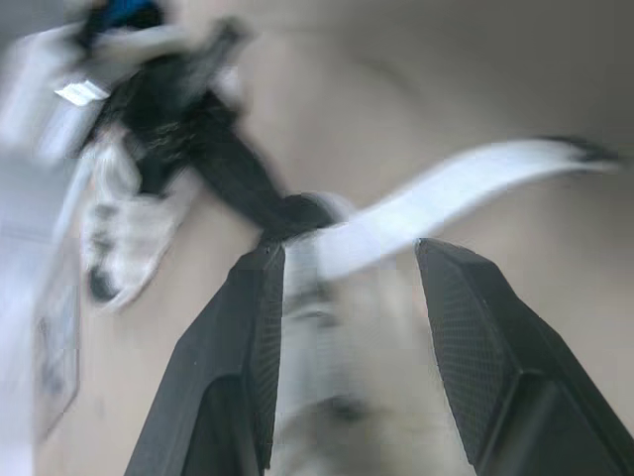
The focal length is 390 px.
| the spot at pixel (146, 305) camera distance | 0.391 m |
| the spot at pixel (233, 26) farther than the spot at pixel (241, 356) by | 0.097 m |
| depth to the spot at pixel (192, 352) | 0.064 m |
